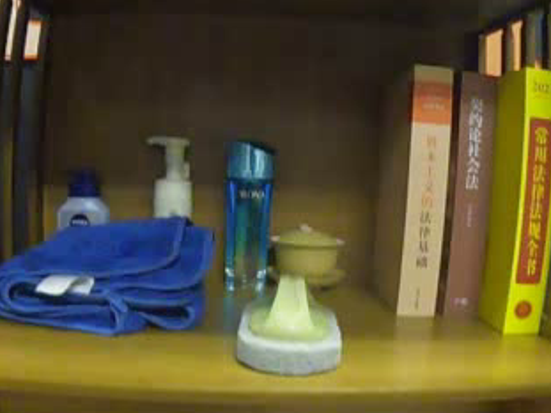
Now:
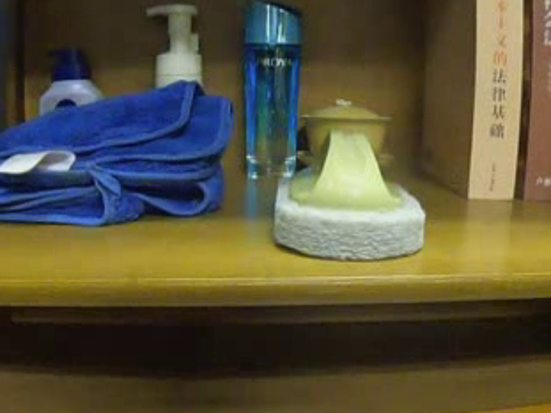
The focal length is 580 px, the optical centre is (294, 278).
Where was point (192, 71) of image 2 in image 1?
[183, 198]
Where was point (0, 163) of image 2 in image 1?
[38, 283]
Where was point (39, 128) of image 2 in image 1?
[64, 250]
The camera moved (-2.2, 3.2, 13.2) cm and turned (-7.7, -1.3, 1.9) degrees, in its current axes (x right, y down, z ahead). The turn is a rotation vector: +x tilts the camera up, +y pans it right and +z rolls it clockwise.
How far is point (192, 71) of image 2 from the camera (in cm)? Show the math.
In image 1: (183, 198)
Lens distortion: too large to triangulate
Depth ~ 51.5 cm
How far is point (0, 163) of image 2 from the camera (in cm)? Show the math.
In image 1: (38, 283)
Lens distortion: too large to triangulate
Depth ~ 32.1 cm
